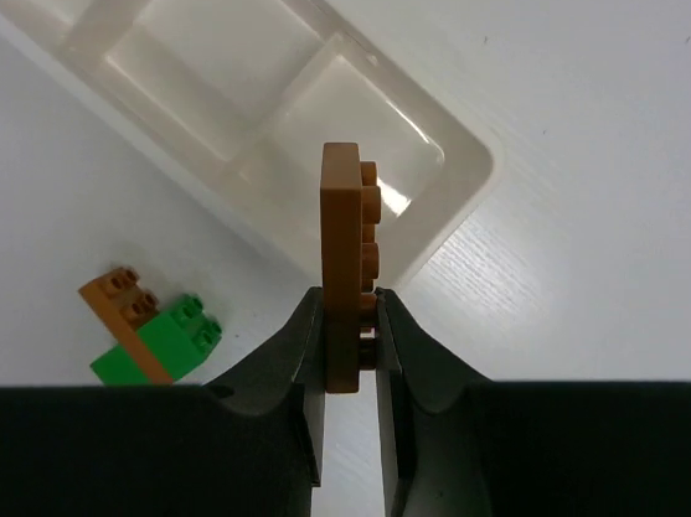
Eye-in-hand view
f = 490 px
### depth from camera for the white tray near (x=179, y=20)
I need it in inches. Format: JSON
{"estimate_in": 9.4}

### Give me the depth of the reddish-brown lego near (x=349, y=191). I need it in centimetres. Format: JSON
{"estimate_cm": 11.0}

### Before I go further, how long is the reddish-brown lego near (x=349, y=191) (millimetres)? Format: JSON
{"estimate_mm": 67}

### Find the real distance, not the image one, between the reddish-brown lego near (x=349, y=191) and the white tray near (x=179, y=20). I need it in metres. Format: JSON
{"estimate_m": 0.182}

